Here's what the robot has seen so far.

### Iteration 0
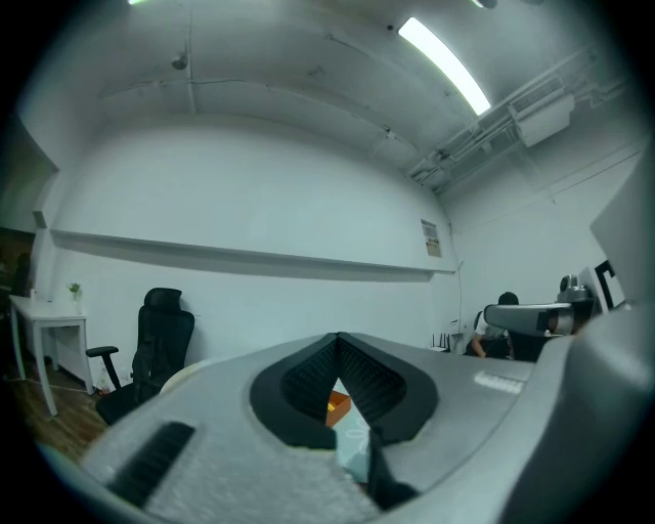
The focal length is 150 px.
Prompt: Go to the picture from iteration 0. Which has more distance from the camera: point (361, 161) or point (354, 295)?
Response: point (361, 161)


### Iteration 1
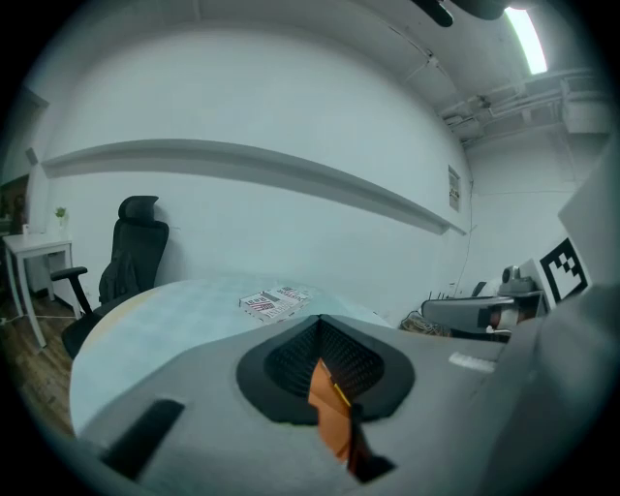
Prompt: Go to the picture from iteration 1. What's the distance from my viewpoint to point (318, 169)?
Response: around 87.0 centimeters

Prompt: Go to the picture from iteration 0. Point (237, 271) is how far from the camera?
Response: around 111.3 centimeters

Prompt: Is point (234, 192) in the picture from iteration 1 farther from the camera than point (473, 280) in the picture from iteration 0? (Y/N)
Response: N

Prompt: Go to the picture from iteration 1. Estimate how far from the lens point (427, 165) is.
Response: around 115.8 centimeters

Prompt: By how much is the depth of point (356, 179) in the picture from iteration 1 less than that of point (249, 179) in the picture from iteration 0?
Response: 21.6 centimeters

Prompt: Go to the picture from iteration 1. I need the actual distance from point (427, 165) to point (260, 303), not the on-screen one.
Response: around 185.4 centimeters

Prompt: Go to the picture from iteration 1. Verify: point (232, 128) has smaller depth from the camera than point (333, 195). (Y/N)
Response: Y

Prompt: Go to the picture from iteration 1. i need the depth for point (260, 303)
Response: around 49.5 centimeters

